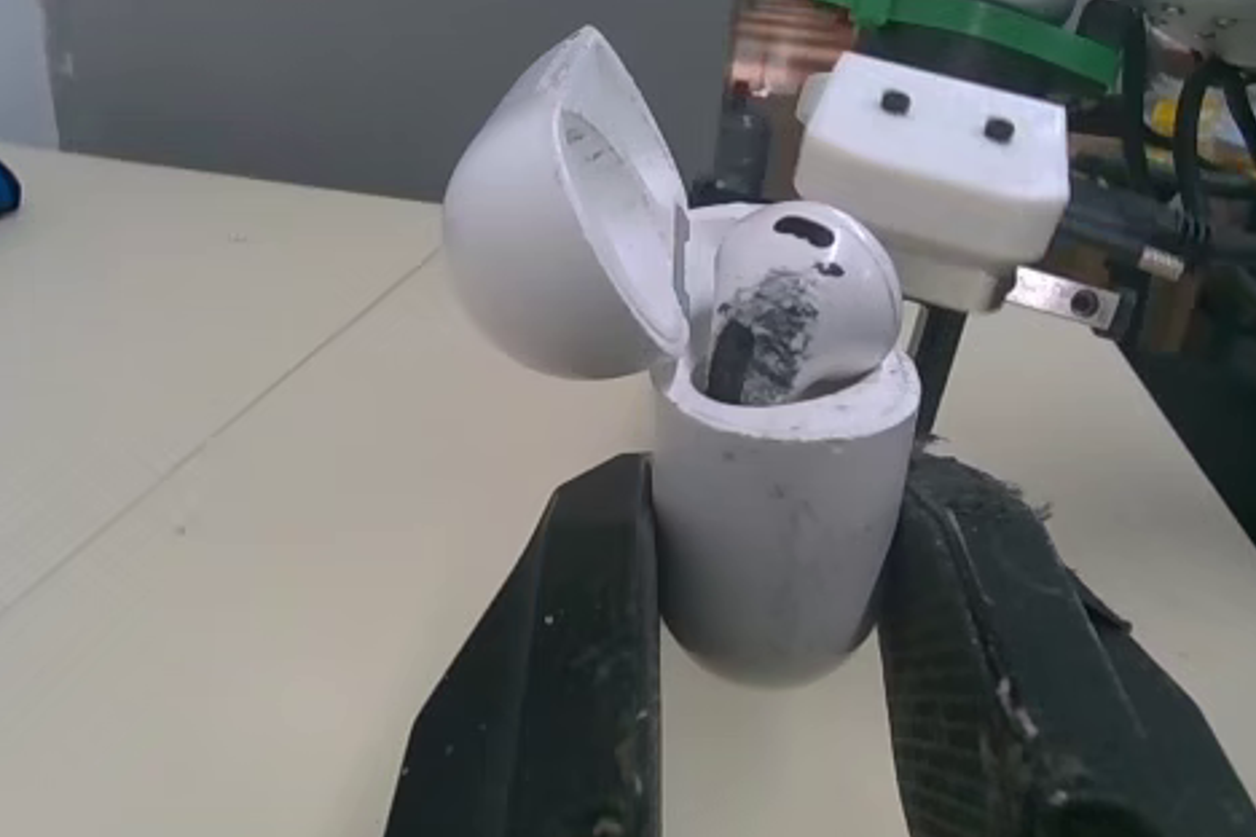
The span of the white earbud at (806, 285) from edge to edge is 14 millimetres.
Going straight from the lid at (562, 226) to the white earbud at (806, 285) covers 19 millimetres.
